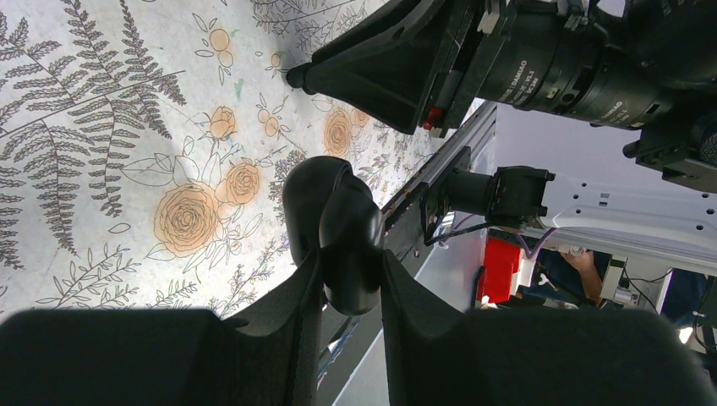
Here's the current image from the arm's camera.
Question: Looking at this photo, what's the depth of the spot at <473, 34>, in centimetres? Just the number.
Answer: 18.5

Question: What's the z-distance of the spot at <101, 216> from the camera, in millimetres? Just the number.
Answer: 162

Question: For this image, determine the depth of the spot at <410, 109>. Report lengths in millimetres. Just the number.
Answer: 227

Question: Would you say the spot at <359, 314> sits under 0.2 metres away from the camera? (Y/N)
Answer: Y.

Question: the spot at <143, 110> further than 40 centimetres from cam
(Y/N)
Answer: N.

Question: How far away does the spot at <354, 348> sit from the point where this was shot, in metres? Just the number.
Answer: 0.403

